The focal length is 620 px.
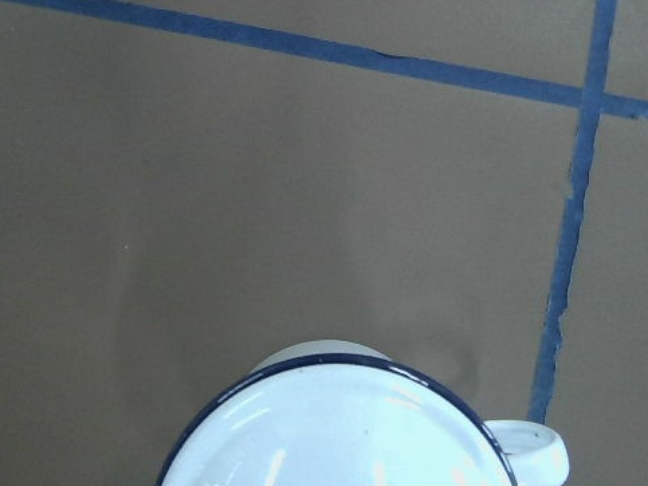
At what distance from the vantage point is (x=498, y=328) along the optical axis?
0.935 feet

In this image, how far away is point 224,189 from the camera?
0.285m

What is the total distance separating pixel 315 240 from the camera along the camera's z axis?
0.285 meters

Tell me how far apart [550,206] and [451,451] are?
152 millimetres

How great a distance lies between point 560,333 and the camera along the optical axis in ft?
0.937

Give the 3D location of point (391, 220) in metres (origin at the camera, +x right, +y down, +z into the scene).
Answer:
(0.031, -0.010, 0.286)

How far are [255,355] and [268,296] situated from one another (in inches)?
1.08

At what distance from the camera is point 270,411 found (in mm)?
174

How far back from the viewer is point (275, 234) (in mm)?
285

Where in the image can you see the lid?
(341, 474)

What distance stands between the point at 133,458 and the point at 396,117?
196 mm

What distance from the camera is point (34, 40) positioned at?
287 mm

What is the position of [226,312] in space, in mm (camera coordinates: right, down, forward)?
(-45, 31, 283)

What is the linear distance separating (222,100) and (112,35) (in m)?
0.060

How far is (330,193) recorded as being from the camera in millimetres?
286
